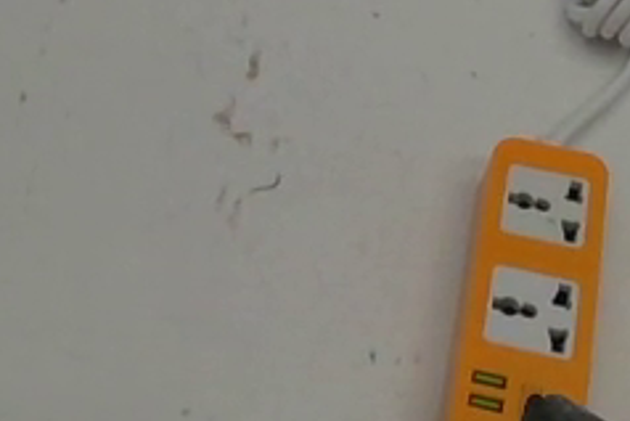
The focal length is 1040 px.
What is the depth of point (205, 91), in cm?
47.7
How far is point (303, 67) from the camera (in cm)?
48.7
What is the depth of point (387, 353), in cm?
41.5
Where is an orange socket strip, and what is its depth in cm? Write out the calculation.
Pixel: (533, 281)
Endpoints: (459, 327), (592, 351)
Span in pixels = sqrt((592 - 459)^2 + (351 - 327)^2) = 135 px
Actual span: about 5.0 cm
Distance from the camera = focal length * actual span / span in pixels = 1040 * 5.0 / 135 = 38.5 cm
